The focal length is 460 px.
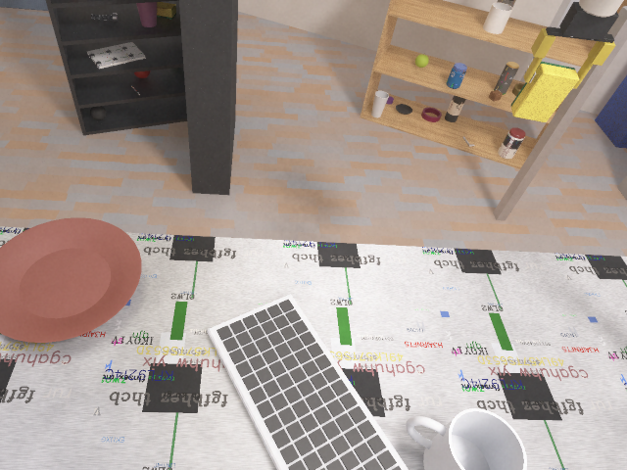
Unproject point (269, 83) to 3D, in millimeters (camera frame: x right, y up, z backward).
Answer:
(-233, 790, -2385)

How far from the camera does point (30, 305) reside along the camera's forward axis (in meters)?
0.593

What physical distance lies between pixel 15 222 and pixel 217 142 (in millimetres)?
774

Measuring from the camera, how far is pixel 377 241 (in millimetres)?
1751

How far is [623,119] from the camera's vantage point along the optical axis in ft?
7.784

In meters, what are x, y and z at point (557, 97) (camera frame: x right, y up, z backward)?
(0.455, 0.258, -0.904)

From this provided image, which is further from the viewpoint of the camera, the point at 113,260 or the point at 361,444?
the point at 113,260

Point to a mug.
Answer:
(470, 442)

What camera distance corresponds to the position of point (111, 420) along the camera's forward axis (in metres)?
0.520

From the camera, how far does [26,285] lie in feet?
2.009

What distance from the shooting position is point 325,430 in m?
0.538

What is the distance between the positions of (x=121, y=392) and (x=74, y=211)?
128.9 centimetres

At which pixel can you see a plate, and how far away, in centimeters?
[59, 280], 62.6 centimeters

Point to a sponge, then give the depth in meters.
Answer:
[544,92], 0.897 meters

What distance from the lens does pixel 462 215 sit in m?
1.914

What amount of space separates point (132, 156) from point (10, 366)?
1.468 meters

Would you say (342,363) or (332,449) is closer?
(332,449)

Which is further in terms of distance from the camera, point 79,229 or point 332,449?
point 79,229

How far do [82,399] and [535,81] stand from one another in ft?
2.985

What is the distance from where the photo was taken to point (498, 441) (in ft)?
1.747
